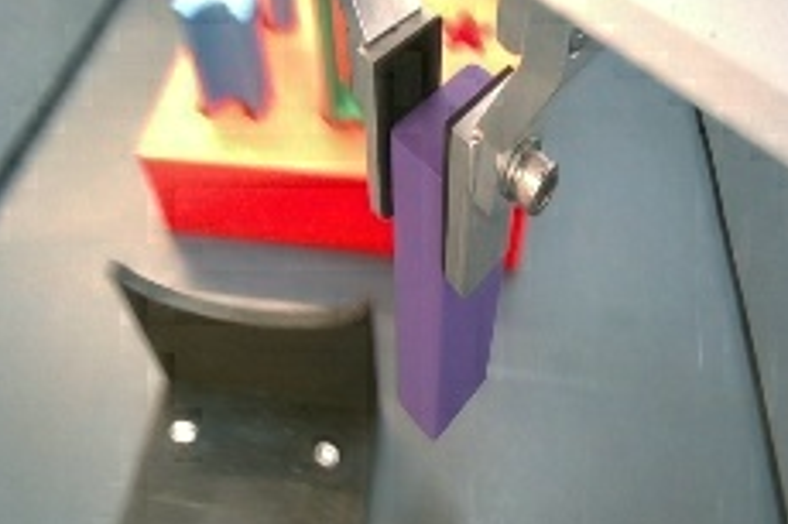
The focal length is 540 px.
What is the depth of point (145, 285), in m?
0.247
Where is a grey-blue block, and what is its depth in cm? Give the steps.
Location: (217, 15)
Edge pixels: (193, 52), (258, 42)
Span in the image = √((258 − 193)² + (52 − 42)²) = 66 px
Actual span ≈ 3.8 cm
Depth = focal length × actual span ÷ span in the image = 540 × 3.8 ÷ 66 = 31.1 cm
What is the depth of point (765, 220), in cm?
32.6
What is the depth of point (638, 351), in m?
0.312
